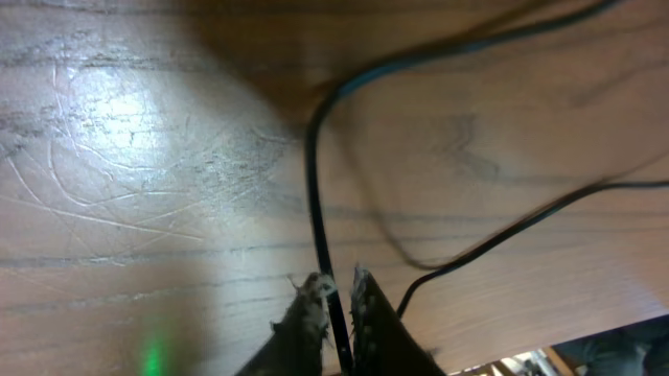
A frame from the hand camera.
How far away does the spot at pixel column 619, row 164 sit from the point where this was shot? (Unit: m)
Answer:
About 0.162 m
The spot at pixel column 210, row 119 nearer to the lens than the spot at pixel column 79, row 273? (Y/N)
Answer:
Y
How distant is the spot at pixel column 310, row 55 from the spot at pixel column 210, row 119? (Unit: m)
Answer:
About 0.033 m
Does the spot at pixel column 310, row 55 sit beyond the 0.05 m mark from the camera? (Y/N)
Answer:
Y
